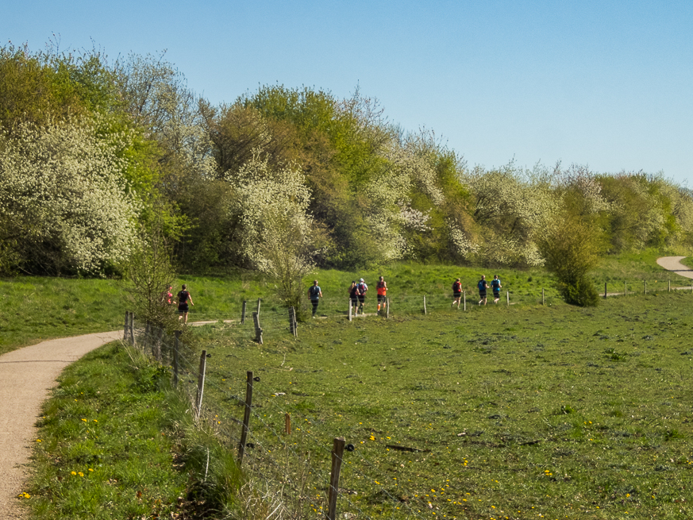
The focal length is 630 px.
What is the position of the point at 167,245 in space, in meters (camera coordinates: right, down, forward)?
(-5.61, -0.45, 19.86)

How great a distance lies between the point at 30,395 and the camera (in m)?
13.6

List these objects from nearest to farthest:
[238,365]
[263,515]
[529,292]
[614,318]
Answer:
[263,515]
[238,365]
[614,318]
[529,292]

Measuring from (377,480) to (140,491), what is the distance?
374 centimetres

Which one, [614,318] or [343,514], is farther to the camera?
[614,318]

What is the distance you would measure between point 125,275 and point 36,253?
15.9 meters

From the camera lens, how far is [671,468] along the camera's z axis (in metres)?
10.3

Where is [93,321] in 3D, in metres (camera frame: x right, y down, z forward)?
(-10.86, 2.62, 27.37)

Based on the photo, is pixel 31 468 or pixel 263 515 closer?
pixel 263 515

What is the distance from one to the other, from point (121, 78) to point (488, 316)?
31592mm

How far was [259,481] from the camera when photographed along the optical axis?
8048 millimetres

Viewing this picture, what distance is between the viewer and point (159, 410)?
11.8 meters

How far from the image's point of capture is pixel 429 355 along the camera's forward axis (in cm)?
2364

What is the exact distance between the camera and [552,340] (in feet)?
89.8

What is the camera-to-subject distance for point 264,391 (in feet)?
53.1

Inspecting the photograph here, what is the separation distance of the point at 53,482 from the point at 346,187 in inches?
1747

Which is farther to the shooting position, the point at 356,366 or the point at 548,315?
the point at 548,315

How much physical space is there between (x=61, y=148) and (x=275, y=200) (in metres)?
15.4

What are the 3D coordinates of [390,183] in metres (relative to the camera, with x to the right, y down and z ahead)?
(4.05, -6.92, 56.92)

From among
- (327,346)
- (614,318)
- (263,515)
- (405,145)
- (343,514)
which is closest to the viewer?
(263,515)

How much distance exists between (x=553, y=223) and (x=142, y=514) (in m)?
43.5

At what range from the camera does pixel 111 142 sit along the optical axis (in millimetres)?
37400

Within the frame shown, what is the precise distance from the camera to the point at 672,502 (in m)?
9.07
